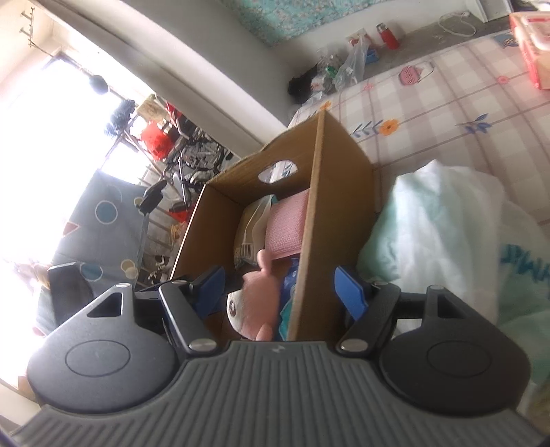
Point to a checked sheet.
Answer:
[447, 103]

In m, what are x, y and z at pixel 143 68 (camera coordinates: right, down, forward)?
(-0.863, -0.910, 1.285)

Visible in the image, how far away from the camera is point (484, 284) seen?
122mm

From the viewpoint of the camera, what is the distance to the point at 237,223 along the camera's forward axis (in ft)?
1.663

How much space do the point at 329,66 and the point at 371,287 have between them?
1779mm

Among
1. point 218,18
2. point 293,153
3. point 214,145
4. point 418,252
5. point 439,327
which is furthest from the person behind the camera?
point 214,145

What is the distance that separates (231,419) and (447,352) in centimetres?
5.3

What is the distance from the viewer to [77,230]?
186.2cm

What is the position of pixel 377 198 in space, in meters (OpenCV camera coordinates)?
(0.135, -0.018, 0.336)

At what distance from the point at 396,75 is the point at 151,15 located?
4.696 ft

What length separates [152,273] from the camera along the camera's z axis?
222.9cm

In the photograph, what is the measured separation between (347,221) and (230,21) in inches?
72.81

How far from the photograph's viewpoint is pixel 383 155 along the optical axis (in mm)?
371

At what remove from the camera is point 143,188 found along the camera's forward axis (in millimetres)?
2421

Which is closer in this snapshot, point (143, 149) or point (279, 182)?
point (279, 182)

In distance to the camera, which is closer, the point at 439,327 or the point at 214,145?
the point at 439,327

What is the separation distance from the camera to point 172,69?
1.384m

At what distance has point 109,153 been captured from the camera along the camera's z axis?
7.289 feet
